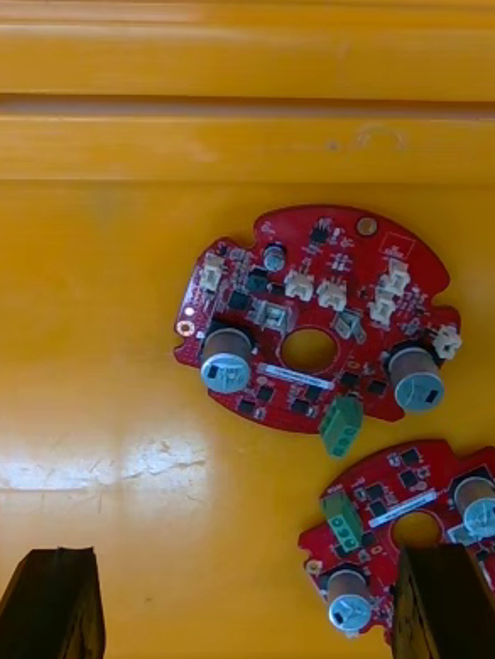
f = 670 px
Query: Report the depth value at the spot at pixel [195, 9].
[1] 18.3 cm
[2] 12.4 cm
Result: [1]
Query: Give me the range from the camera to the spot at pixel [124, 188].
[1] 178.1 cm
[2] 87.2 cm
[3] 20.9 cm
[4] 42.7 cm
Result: [3]
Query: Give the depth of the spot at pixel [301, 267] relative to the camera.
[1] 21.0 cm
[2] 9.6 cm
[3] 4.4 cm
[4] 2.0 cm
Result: [1]
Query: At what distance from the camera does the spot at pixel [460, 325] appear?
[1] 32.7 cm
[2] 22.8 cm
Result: [2]
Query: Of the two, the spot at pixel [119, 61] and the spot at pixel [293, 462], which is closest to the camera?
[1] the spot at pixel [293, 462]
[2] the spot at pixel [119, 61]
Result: [2]
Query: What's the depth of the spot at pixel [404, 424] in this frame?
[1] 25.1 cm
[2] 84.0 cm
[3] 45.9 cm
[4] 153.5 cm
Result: [1]
